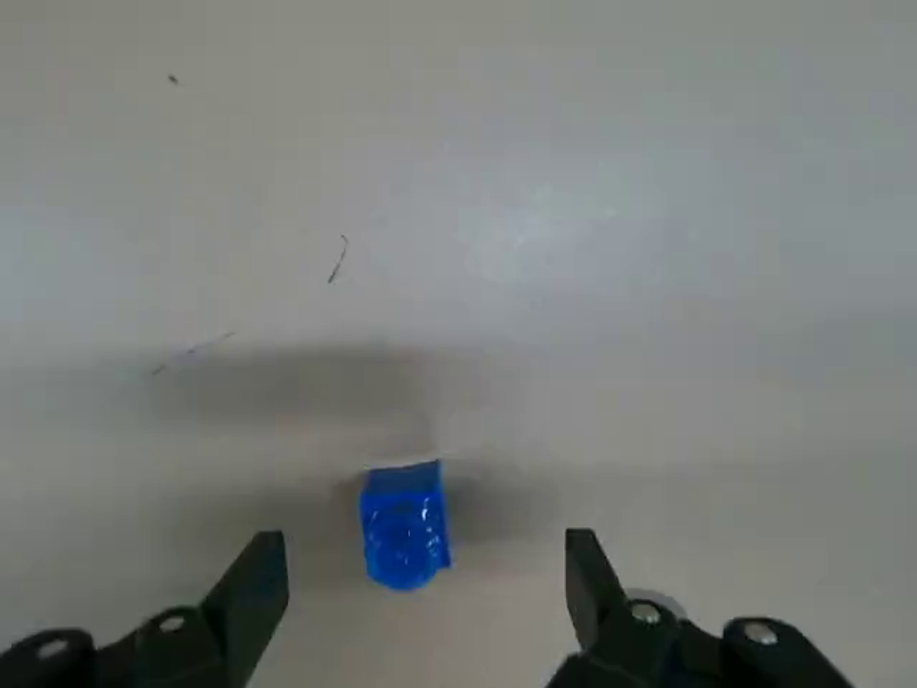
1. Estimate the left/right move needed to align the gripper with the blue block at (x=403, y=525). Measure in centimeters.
1.1 centimeters to the left
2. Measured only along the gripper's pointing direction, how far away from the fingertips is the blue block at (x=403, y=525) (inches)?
1.3 inches
